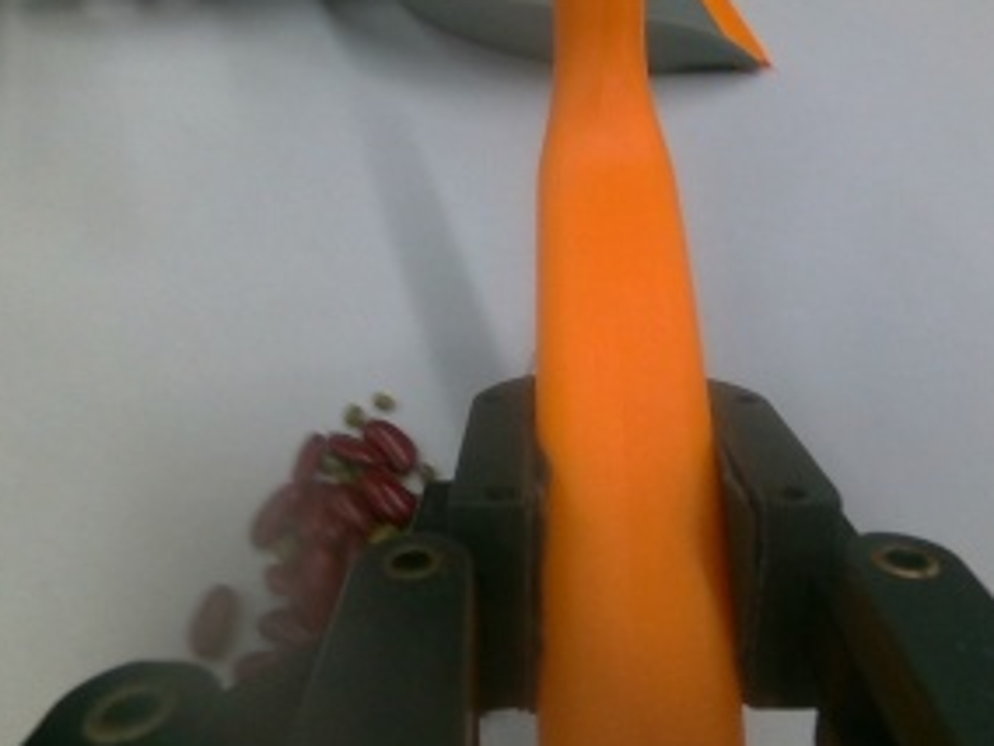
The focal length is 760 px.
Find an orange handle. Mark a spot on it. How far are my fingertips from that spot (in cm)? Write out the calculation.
Where the fingertips would meet: at (608, 442), depth ≈ 11.2 cm
Orange handle: at (638, 688), depth ≈ 7.4 cm
Ahead = object depth - fingertip depth = 7.4 - 11.2 = -3.8 cm
Right of the fingertips ≈ 0.0 cm
Down from the fingertips ≈ 2.2 cm
Straight-line distance = sqrt(ahead^2 + right^2 + down^2) = sqrt((-3.8)^2 + 0.0^2 + 2.2^2) = 4.4 cm
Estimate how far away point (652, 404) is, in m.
0.087
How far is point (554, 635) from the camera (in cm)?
7.9
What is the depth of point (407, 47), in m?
0.277
